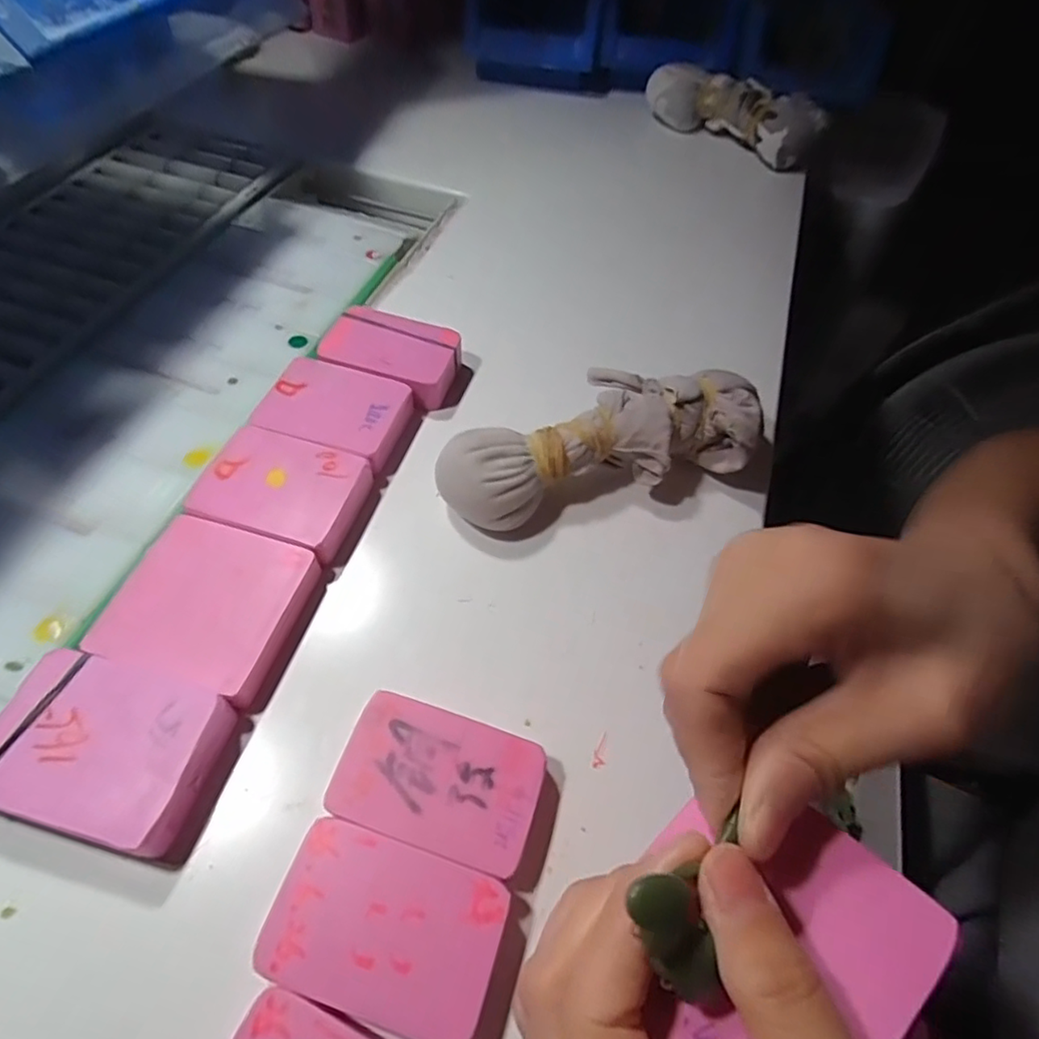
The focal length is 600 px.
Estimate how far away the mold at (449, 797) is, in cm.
22.0
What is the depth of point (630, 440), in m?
0.276
